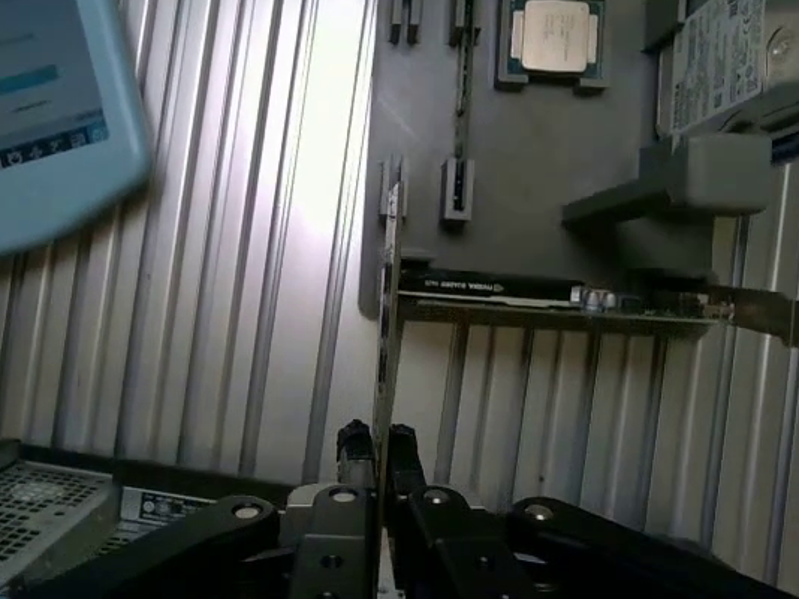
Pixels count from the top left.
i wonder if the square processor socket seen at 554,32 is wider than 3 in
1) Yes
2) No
2)
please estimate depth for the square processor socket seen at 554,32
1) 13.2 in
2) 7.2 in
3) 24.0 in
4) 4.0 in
1)
